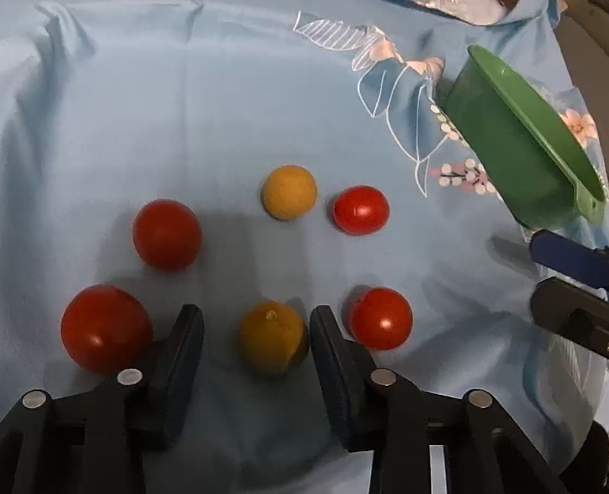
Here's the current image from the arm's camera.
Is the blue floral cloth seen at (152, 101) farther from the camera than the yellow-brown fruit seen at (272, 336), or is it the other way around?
blue floral cloth
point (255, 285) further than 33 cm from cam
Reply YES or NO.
NO
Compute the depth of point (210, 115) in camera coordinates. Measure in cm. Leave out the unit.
18.0
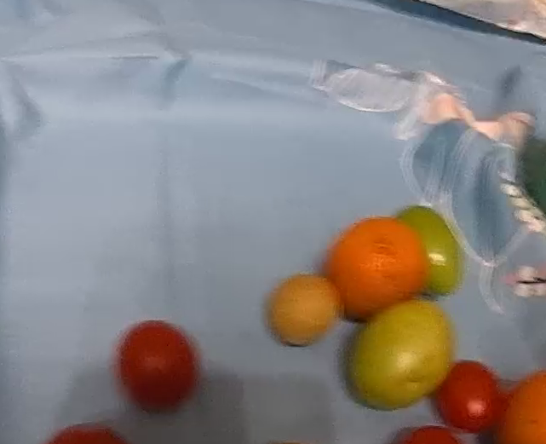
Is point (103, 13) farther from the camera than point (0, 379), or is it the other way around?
point (103, 13)
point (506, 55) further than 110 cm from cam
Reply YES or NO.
NO
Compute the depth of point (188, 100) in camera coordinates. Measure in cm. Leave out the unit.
29.6
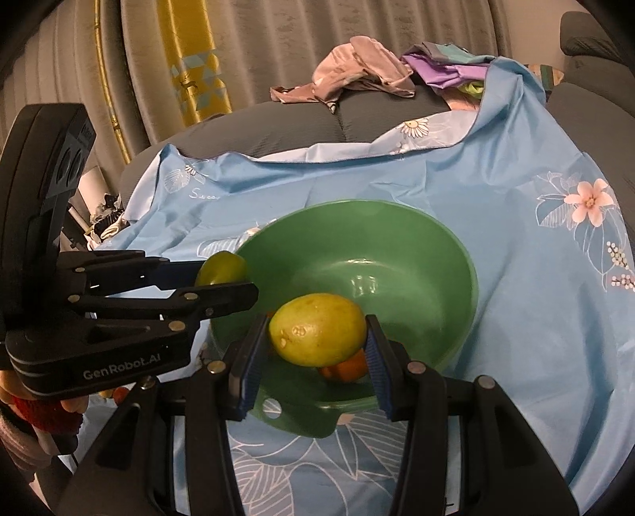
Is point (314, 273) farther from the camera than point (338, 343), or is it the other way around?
point (314, 273)
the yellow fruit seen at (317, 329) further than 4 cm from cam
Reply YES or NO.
YES
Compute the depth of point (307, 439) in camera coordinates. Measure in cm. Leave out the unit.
14.8
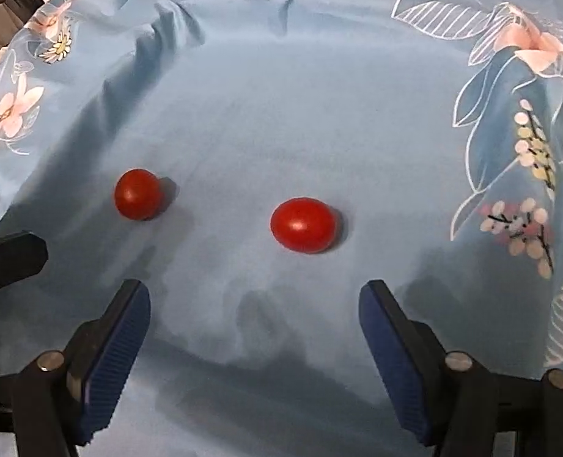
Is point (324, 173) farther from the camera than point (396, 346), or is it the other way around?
point (324, 173)
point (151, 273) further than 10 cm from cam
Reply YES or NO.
YES
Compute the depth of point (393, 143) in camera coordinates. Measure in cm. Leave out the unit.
20.6
